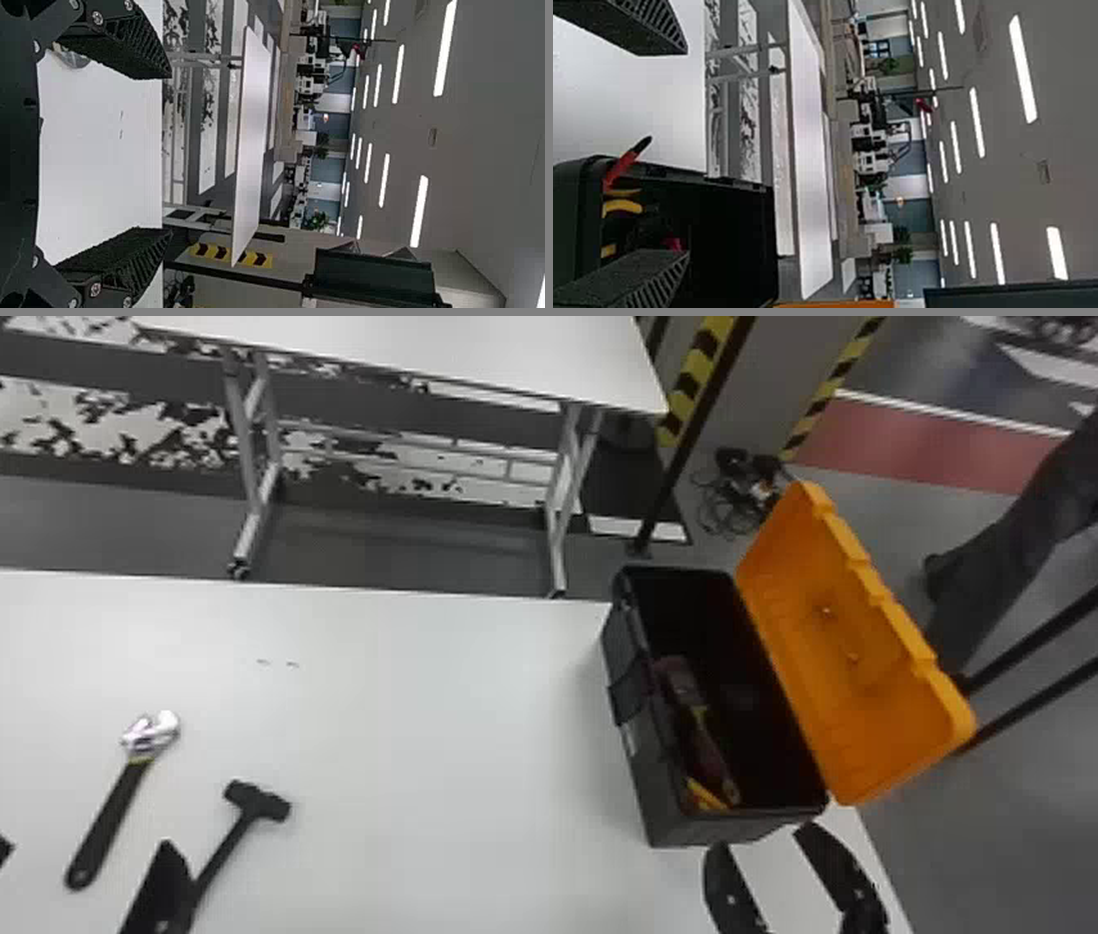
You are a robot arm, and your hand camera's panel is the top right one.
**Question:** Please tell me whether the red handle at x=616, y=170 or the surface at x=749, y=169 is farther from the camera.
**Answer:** surface at x=749, y=169

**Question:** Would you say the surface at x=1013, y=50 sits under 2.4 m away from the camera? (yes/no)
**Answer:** no

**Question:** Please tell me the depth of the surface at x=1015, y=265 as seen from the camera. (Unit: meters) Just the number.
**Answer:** 5.17

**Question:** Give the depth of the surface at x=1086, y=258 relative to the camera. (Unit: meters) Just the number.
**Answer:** 3.24

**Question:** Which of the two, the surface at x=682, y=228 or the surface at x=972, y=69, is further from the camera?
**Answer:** surface at x=972, y=69

